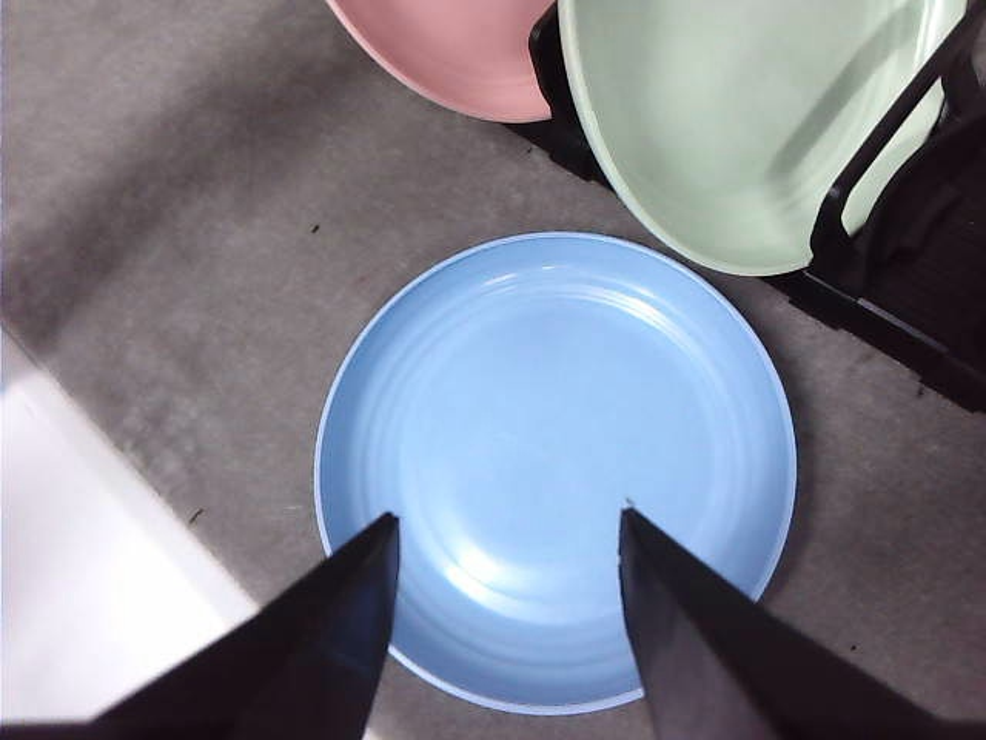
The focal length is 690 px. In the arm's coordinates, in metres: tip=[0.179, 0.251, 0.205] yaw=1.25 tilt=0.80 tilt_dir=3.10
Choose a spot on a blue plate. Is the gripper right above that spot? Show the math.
Blue plate: pixel (555, 464)
Spot straight below the gripper: (621, 602)
Offset right in the image ≈ -0.025 m
Offset up in the image ≈ 0.056 m
Image right, in the arm's axes = (cos(yaw), sin(yaw)) = (cos(1.25), sin(1.25)) = (0.315, 0.949)
Image up, in the arm's axes = (-sin(yaw), cos(yaw)) = (-0.949, 0.315)
Move = offset right · image right + offset up · image up = -0.025 · (0.315, 0.949) + 0.056 · (-0.949, 0.315) = (-0.061, -0.006) m
New position = tip + move = (0.179, 0.251) + (-0.061, -0.006) = (0.118, 0.245) m
Length of the move = √((-0.061)² + (-0.006)²) = 0.061 m
Lined up (within 0.02 m)? 0.061 ≥ 0.02, so no
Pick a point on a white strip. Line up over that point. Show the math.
White strip: pixel (85, 586)
Spot straight below the gripper: (621, 602)
Offset right in the image ≈ -0.255 m
Offset up in the image ≈ 0.007 m
Image right, in the arm's axes = (cos(yaw), sin(yaw)) = (cos(1.25), sin(1.25)) = (0.315, 0.949)
Image up, in the arm's axes = (-sin(yaw), cos(yaw)) = (-0.949, 0.315)
Move = offset right · image right + offset up · image up = -0.255 · (0.315, 0.949) + 0.007 · (-0.949, 0.315) = (-0.087, -0.240) m
New position = tip + move = (0.179, 0.251) + (-0.087, -0.240) = (0.092, 0.011) m
Length of the move = √((-0.087)² + (-0.240)²) = 0.255 m
Lined up already (within 0.02 m)? 0.255 ≥ 0.02, so no
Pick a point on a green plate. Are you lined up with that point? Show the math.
Green plate: pixel (740, 125)
Spot straight below the gripper: (621, 602)
Offset right in the image ≈ 0.064 m
Offset up in the image ≈ 0.185 m
Image right, in the arm's axes = (cos(yaw), sin(yaw)) = (cos(1.25), sin(1.25)) = (0.315, 0.949)
Image up, in the arm's axes = (-sin(yaw), cos(yaw)) = (-0.949, 0.315)
Move = offset right · image right + offset up · image up = 0.064 · (0.315, 0.949) + 0.185 · (-0.949, 0.315) = (-0.155, 0.119) m
New position = tip + move = (0.179, 0.251) + (-0.155, 0.119) = (0.024, 0.370) m
Length of the move = √((-0.155)² + 0.119²) = 0.195 m
Lined up (within 0.02 m)? 0.195 ≥ 0.02, so no
